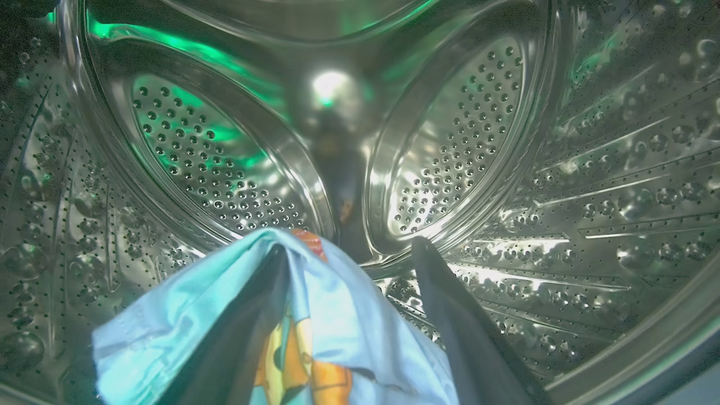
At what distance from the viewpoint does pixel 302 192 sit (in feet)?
1.204

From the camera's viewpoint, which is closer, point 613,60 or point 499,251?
point 613,60

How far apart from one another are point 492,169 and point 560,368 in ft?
0.826

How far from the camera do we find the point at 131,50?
258 mm

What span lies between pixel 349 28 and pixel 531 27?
0.654 ft

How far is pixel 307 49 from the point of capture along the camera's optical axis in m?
0.278

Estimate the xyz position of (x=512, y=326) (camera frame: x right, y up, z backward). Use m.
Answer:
(0.154, -0.112, -0.274)

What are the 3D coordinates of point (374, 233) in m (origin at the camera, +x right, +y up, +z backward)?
(0.024, -0.027, -0.409)

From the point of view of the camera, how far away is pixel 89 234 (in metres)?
0.235

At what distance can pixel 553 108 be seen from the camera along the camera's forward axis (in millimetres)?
314

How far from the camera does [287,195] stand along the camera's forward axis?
0.370 m

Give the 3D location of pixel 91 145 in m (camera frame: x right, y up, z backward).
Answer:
(-0.258, 0.067, -0.256)

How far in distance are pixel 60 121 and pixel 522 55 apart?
470 mm

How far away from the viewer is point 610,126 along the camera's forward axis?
250 millimetres

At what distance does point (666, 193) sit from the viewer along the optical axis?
0.199 meters

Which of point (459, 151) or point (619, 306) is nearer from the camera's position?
point (619, 306)

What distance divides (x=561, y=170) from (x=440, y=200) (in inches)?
5.96

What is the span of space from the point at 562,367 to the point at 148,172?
453 millimetres

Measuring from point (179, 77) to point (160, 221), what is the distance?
16.2 centimetres

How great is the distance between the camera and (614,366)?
0.437 feet

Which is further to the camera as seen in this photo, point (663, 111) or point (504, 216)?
point (504, 216)
